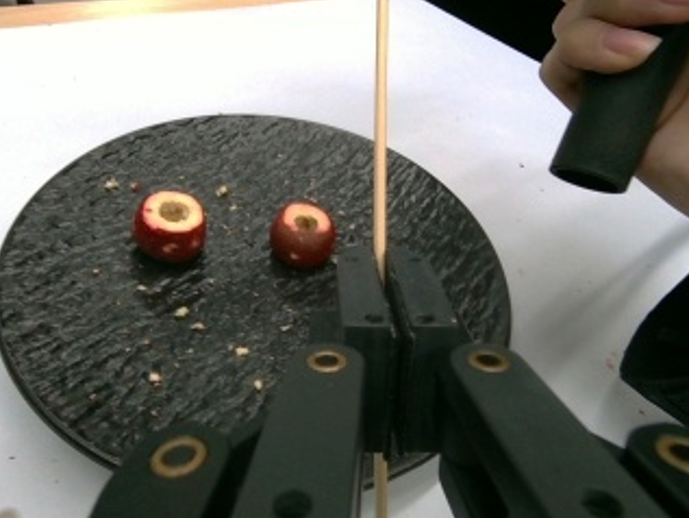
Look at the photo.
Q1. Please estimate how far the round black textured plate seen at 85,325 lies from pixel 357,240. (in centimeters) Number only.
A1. 12.5

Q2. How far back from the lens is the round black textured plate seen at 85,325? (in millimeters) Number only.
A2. 166

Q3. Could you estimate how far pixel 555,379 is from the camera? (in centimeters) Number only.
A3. 21.0

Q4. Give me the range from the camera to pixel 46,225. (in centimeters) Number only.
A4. 18.8

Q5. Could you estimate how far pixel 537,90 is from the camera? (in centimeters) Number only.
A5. 43.0

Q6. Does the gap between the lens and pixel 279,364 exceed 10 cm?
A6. yep

